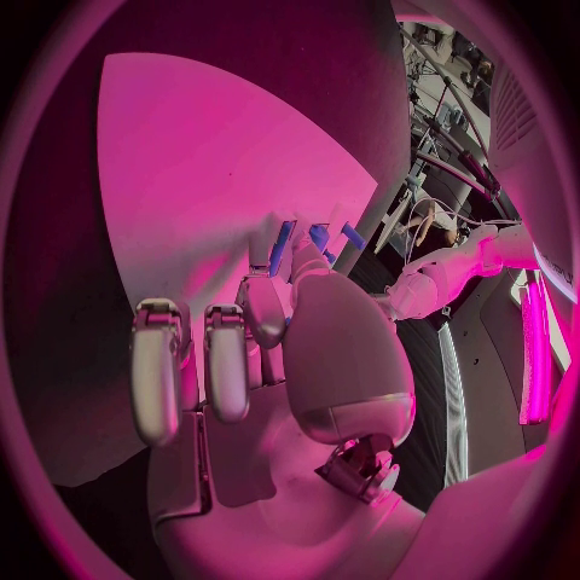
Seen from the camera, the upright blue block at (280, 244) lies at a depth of 5 in.
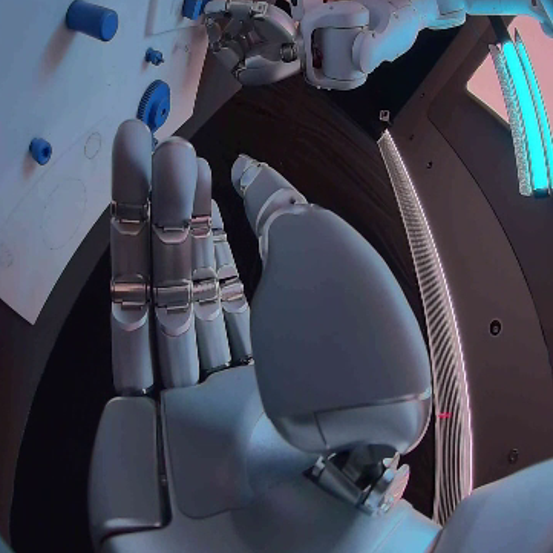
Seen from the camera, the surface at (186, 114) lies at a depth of 13 in.
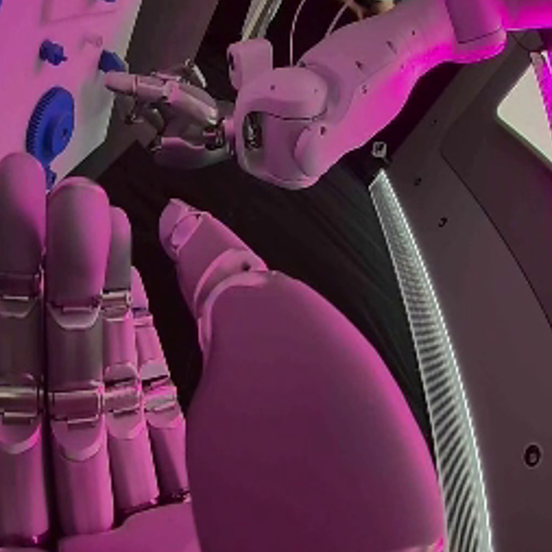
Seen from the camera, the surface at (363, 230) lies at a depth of 95 in.
